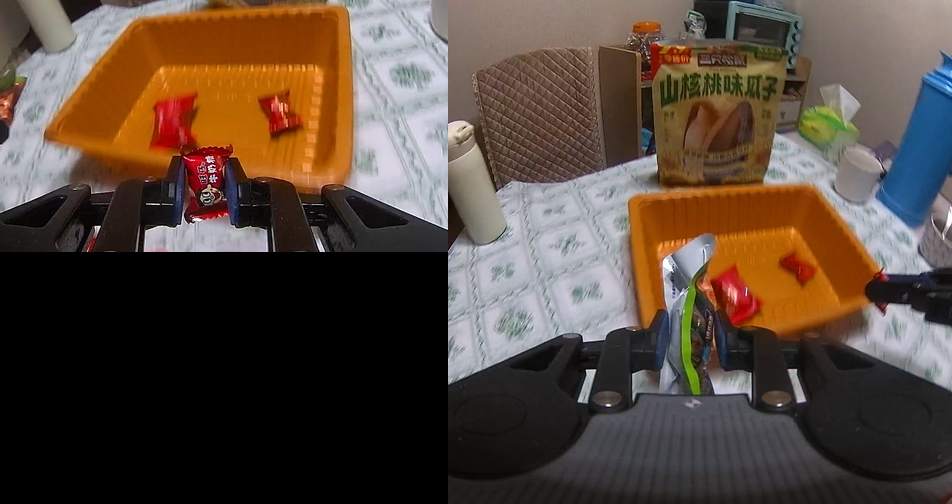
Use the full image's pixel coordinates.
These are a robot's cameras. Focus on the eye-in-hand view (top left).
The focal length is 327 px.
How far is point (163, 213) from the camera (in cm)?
8.8
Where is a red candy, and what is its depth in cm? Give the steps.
Pixel: (205, 180)
Edges: (207, 146), (209, 219)
Apparent size = sqrt((209 - 207)^2 + (219 - 146)^2) = 73 px
True size ≈ 3.1 cm
Distance = focal length * true size / apparent size = 327 * 3.1 / 73 = 13.9 cm
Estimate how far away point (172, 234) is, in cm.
25.5
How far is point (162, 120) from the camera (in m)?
0.32
